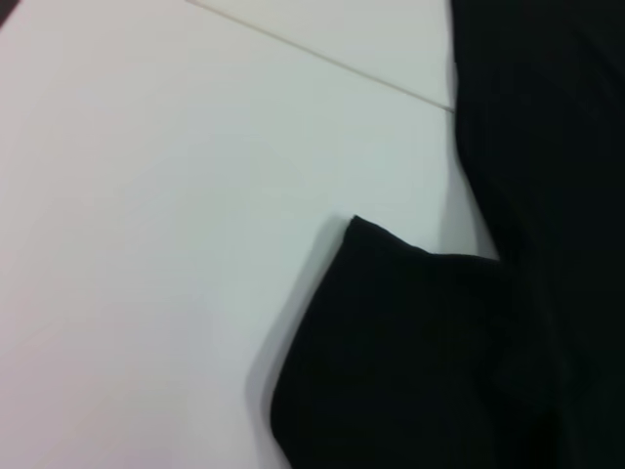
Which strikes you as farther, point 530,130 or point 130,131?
point 530,130

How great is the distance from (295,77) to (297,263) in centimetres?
12.0

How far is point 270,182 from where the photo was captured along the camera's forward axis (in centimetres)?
28.1

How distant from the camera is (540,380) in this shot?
0.883ft

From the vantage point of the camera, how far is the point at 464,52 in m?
0.41

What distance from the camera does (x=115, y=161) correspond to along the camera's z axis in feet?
0.83

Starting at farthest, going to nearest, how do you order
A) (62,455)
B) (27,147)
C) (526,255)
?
1. (526,255)
2. (27,147)
3. (62,455)

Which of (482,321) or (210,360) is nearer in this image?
(210,360)

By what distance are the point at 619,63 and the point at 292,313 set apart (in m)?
0.39

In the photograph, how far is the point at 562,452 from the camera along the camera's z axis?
255 millimetres

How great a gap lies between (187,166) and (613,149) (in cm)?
29.9

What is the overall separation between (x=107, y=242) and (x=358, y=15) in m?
0.24

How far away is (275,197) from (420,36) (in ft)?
0.62

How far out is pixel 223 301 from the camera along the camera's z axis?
23.7cm

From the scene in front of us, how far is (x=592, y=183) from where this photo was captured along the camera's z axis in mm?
377

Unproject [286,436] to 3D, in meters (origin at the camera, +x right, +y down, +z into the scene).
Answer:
(-0.007, 0.072, 0.218)

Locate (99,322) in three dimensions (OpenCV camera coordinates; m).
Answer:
(-0.074, 0.031, 0.214)

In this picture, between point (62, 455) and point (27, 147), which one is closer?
point (62, 455)

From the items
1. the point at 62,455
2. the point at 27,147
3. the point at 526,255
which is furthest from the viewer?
the point at 526,255

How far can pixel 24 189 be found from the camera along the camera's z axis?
0.23 meters

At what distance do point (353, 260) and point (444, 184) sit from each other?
0.286 ft

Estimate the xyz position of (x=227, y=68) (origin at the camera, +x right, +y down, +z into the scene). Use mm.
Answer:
(-41, -88, 312)

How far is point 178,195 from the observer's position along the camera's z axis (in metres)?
0.26
